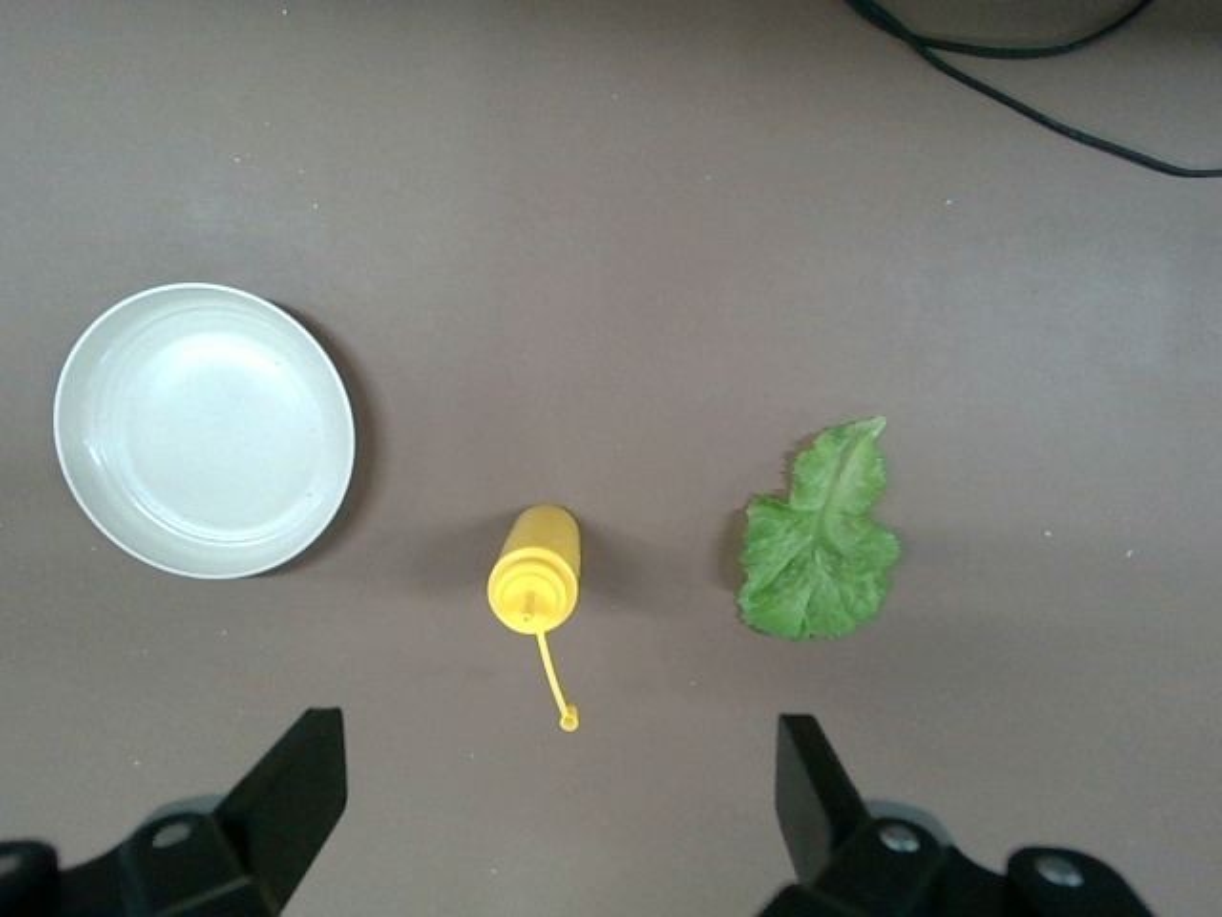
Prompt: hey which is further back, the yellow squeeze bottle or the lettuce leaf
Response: the lettuce leaf

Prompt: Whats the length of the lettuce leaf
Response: 13.7 centimeters

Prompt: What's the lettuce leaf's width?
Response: 9.2 centimeters

